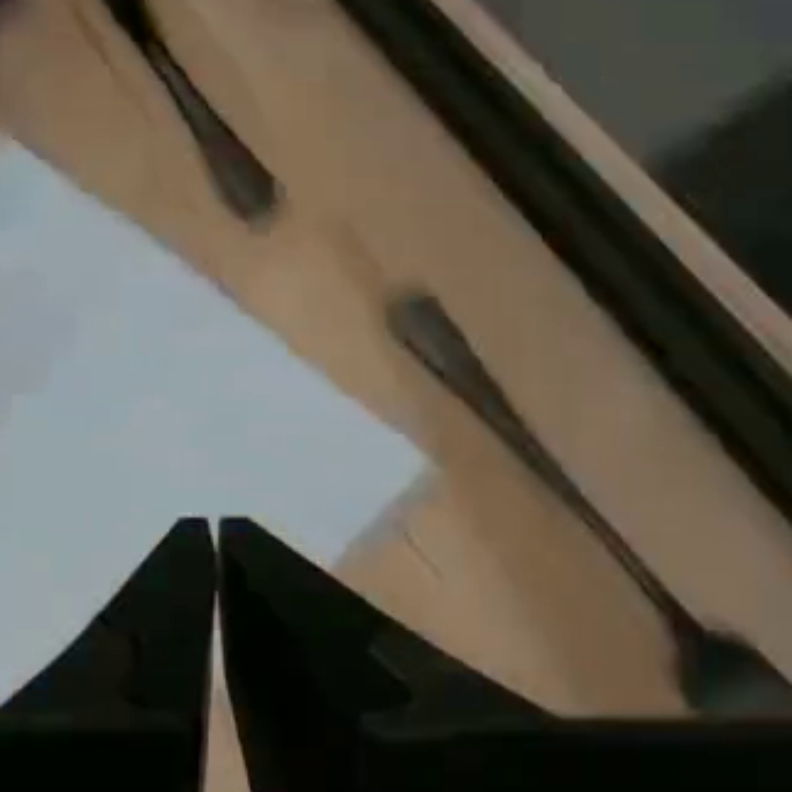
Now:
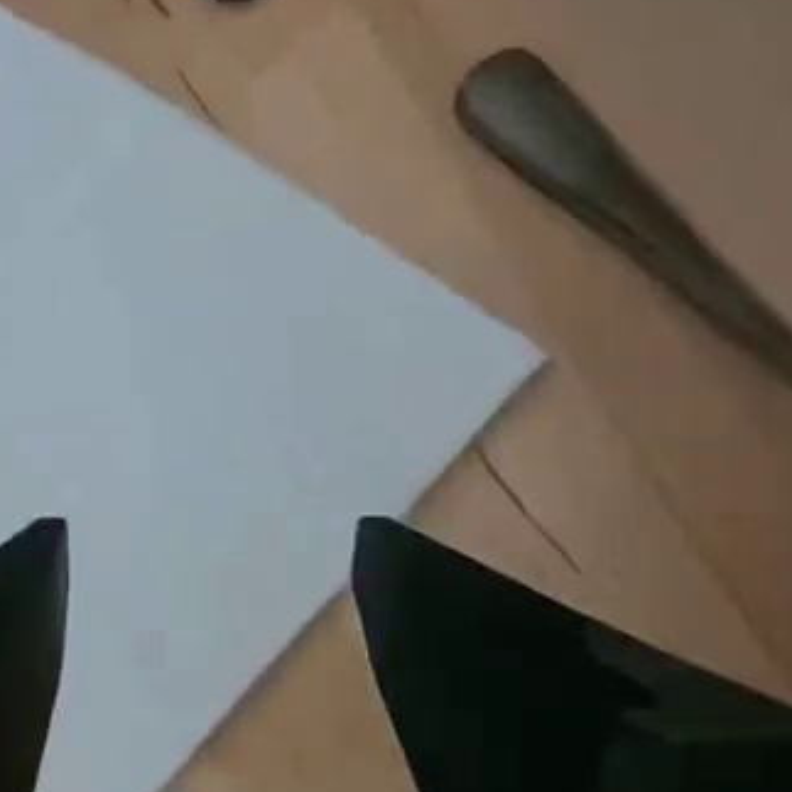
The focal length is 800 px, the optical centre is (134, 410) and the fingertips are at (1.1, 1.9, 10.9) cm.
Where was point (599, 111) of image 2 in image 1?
[467, 334]
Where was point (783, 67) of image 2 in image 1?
[558, 331]
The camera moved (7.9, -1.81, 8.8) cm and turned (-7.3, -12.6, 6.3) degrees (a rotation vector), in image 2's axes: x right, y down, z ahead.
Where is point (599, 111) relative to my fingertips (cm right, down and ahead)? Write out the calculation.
Match in image 1: (467, 334)
Lens distortion: small
Corrected for the turn = (467, 334) rotated by (7.3, 12.6, -6.3) degrees = (692, 159)
Shift in x = 692 − 599 = 93 px
Pixels from centre = 692 − 134 = 558 px
Depth = (focal length × move right − pixels from centre × move ahead) / shift = (800 × 7.9 − 558 × 8.8) / 93 = (6320 − 4910.4) / 93 = 1409.6 / 93 = 15.2 cm
Right of the camera ≈ 9.0 cm
Down from the camera ≈ -5.8 cm
Offset = (right, down, depth) − fingertips = (9.0, -5.8, 15.2) − (1.1, 1.9, 10.9) = (7.9, -7.7, 4.3) cm
Is that point where the fingertips would close? no
